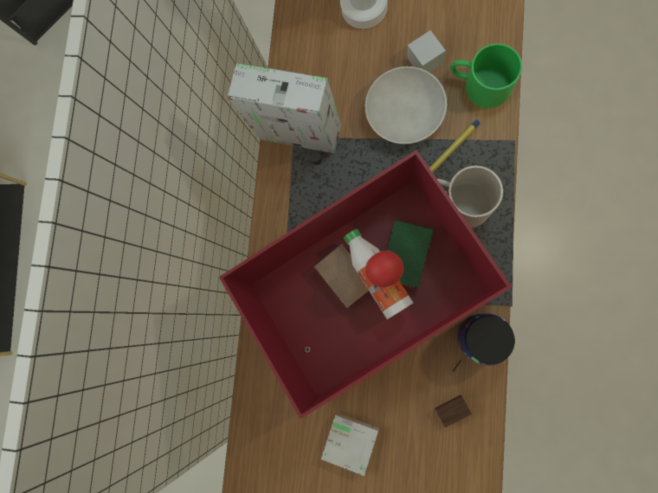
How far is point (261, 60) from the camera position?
5.206ft

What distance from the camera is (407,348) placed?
2.594ft

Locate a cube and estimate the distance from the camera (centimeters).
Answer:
(426, 53), 97.1 centimeters

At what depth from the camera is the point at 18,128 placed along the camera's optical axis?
2.060 metres

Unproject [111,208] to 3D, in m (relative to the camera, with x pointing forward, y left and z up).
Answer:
(0.840, 0.354, 0.061)

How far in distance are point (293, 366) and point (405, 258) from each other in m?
0.282

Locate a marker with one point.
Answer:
(454, 145)

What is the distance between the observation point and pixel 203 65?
1.160 meters

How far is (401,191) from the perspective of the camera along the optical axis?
98.9 cm

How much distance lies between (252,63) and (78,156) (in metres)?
0.870

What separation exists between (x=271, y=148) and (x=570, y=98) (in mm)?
1249

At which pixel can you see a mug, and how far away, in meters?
[491, 73], 0.997 meters

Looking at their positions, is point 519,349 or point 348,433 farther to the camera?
point 519,349

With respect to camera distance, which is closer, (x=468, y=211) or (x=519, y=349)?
(x=468, y=211)

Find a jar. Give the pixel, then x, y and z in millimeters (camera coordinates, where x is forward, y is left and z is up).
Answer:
(486, 338), at (843, -257, -151)

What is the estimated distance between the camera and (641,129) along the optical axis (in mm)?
1737

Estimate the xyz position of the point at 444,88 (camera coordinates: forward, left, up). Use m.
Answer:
(1.009, -0.226, 0.309)

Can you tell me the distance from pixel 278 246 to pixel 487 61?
53.5cm

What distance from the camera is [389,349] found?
3.120 feet

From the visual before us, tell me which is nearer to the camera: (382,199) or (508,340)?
(508,340)

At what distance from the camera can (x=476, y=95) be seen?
0.962 m
